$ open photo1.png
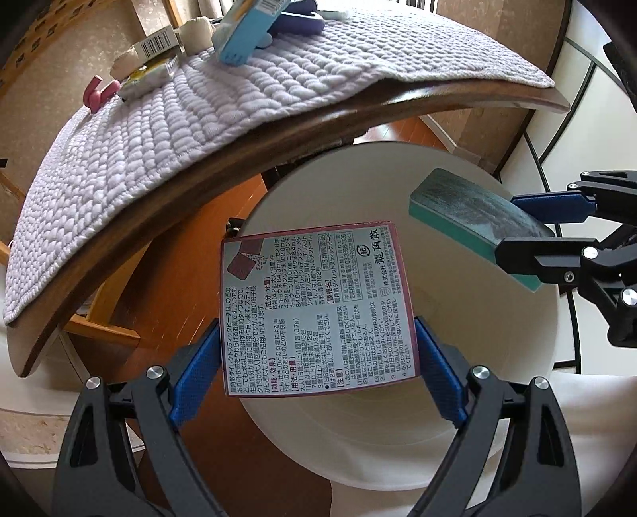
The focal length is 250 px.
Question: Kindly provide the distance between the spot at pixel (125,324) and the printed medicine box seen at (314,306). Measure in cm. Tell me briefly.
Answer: Around 132.6 cm, point to point.

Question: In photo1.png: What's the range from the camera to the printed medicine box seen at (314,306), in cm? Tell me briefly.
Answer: About 11.3 cm from the camera.

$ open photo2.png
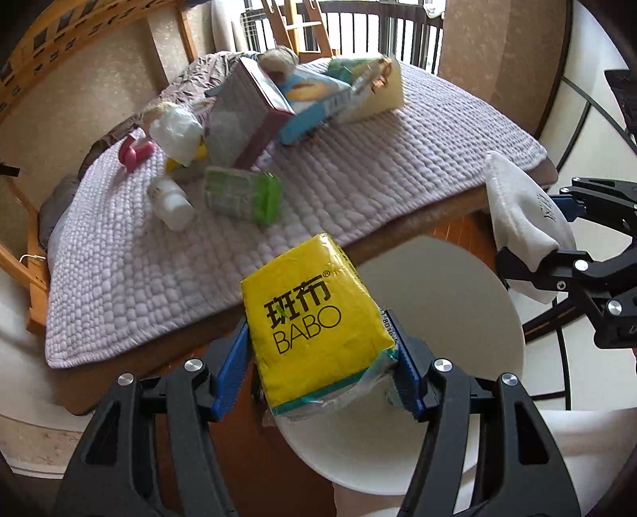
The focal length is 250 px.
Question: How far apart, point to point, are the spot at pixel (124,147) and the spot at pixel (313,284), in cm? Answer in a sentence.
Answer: It's about 30.8 cm.

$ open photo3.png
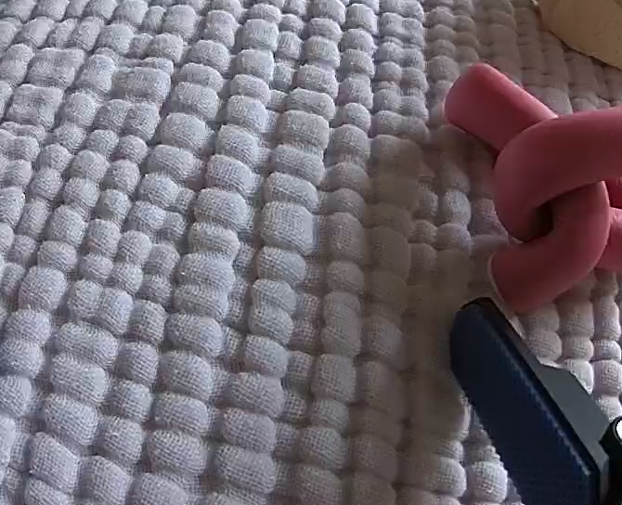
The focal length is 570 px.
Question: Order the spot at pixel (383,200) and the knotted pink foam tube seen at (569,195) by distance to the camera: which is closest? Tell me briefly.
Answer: the knotted pink foam tube seen at (569,195)

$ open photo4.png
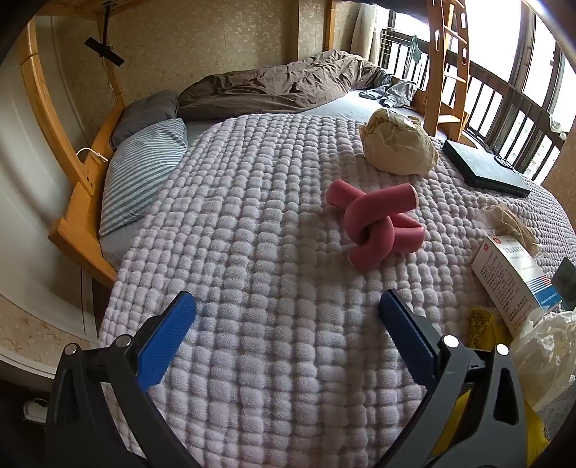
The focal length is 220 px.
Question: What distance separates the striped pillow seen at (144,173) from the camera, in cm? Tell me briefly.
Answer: Estimated at 61.3 cm.

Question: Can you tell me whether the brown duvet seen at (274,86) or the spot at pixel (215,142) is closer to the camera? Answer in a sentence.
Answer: The closer one is the spot at pixel (215,142).

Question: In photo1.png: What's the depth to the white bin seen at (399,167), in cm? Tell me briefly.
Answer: Looks like 19.1 cm.

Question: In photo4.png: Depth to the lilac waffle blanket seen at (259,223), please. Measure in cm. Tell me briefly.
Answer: Depth: 13.6 cm.

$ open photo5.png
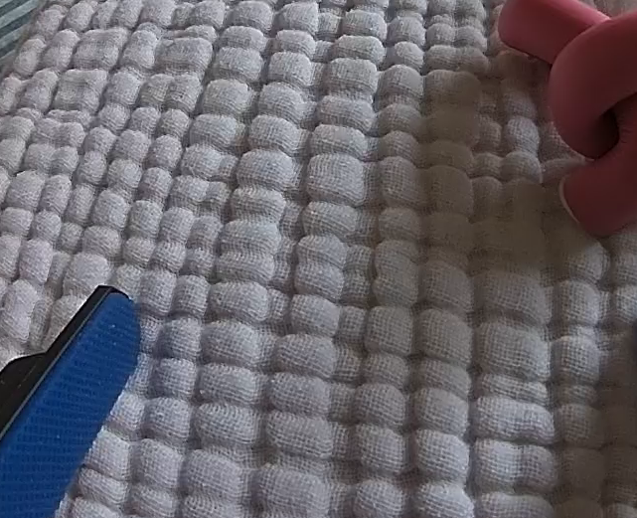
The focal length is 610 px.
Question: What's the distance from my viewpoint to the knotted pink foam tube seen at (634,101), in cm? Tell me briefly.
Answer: Roughly 9.6 cm.

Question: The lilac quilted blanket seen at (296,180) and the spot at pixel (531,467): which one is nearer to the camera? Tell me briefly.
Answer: The spot at pixel (531,467), I think.

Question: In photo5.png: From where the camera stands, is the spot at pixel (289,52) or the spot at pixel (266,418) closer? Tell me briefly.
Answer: the spot at pixel (266,418)

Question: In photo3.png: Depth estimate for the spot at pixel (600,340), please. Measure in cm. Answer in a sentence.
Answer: It's about 12.1 cm away.

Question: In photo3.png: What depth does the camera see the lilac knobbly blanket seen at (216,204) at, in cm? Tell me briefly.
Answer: About 12.3 cm from the camera.

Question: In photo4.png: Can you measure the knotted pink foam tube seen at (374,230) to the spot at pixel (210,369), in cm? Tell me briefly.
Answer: Straight line: 10.6 cm.

